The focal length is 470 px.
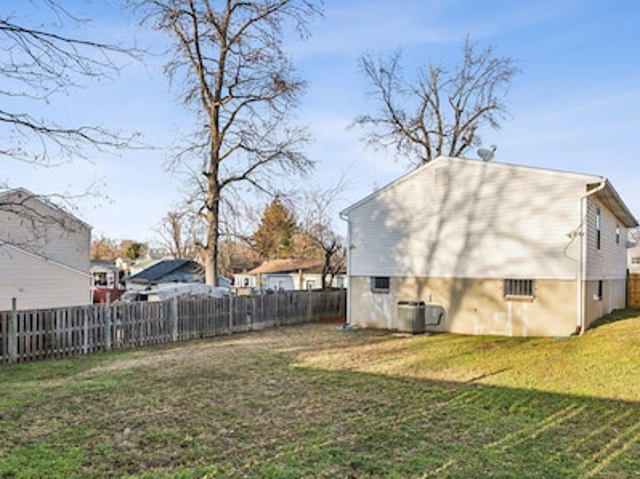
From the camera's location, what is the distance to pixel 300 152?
19.4 meters

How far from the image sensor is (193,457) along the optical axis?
174 inches

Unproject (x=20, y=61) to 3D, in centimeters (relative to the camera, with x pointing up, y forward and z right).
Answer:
(274, 752, -466)

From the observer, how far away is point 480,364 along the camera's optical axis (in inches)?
361

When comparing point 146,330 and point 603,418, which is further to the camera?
point 146,330

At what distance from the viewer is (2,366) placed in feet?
30.5

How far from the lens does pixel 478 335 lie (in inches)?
533

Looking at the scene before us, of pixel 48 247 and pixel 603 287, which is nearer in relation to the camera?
pixel 603 287

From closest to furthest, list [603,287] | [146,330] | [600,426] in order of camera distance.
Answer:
[600,426], [146,330], [603,287]

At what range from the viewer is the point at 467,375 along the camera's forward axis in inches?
323

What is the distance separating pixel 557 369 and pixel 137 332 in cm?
1002

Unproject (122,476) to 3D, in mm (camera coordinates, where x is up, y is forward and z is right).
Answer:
(-2070, 3953, -1717)

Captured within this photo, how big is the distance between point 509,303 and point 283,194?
9761mm

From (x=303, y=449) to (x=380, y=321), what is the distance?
1133 cm

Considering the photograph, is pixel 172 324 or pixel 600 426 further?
pixel 172 324

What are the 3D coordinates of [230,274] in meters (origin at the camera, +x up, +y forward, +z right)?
(-3.37, 43.48, -8.35)

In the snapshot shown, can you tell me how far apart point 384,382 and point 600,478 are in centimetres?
414

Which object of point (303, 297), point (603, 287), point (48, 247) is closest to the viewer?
point (603, 287)

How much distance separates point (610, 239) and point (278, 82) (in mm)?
13435

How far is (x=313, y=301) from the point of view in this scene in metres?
19.2

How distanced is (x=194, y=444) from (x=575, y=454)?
12.7ft

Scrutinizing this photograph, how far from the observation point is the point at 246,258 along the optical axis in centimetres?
5229

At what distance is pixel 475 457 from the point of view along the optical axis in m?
4.43
